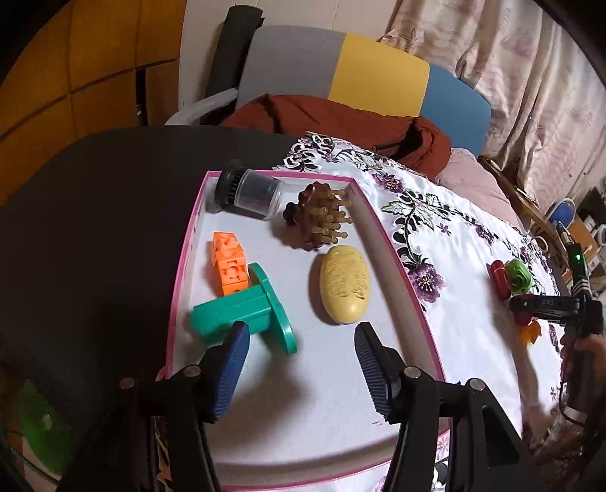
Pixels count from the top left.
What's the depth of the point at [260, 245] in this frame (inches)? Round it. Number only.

9

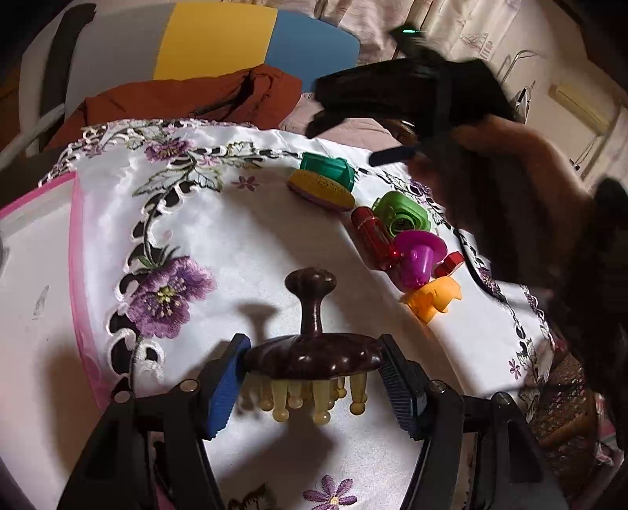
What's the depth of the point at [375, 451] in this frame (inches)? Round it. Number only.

4

